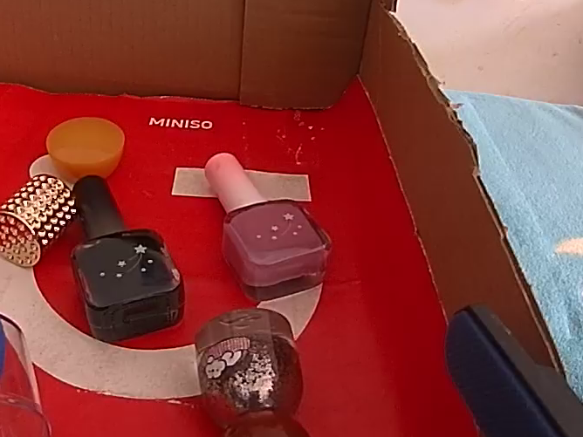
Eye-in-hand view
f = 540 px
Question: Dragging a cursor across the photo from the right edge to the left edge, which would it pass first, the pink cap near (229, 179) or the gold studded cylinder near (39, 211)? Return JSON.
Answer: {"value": "the pink cap"}

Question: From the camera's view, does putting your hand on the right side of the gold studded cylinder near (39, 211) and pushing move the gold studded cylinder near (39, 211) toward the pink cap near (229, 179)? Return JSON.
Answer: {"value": "no"}

